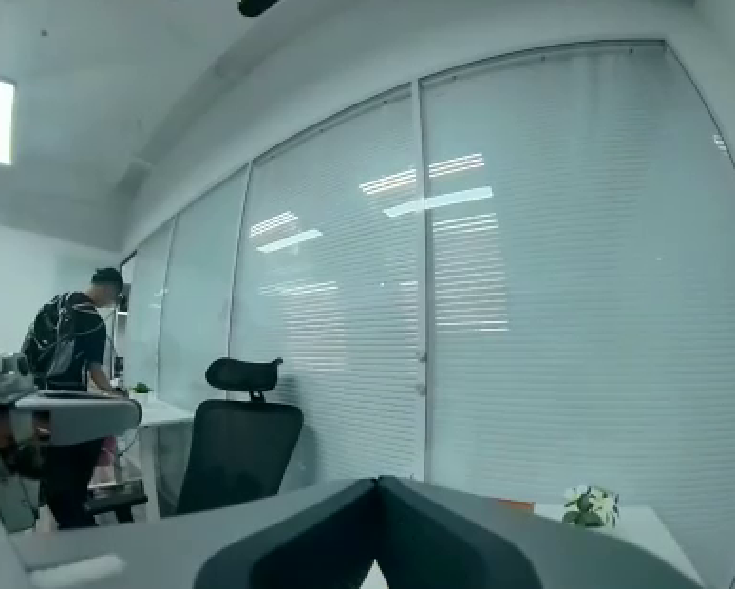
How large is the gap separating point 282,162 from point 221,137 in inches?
36.01

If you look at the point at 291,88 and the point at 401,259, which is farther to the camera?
the point at 291,88

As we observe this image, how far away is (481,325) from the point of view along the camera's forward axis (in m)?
0.790

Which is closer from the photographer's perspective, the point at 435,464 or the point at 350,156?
the point at 435,464

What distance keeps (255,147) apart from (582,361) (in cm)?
187.8

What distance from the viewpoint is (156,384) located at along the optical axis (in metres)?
1.915

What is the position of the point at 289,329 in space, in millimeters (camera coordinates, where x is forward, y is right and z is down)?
(1192, -333, 145)

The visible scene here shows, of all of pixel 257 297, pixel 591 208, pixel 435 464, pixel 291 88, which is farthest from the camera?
pixel 291 88

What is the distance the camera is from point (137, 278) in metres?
2.499

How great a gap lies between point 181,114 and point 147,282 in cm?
151.8

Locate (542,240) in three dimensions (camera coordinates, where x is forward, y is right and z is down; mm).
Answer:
(735, 488, -164)

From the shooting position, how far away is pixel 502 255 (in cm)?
79.1

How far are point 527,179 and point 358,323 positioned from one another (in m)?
0.725

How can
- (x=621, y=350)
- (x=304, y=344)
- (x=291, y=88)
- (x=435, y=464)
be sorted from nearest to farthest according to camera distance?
(x=621, y=350), (x=435, y=464), (x=304, y=344), (x=291, y=88)

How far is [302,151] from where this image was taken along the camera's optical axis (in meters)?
1.351

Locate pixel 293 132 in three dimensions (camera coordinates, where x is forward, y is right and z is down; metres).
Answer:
(1.377, -0.374, -0.833)

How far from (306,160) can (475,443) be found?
1366 mm

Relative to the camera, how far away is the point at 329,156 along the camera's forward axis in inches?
49.05

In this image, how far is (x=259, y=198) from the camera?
146.9 centimetres

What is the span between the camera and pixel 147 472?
1216 millimetres

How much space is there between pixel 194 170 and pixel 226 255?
1093 mm

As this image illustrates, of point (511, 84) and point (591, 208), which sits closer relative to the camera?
point (591, 208)

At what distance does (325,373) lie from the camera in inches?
41.64
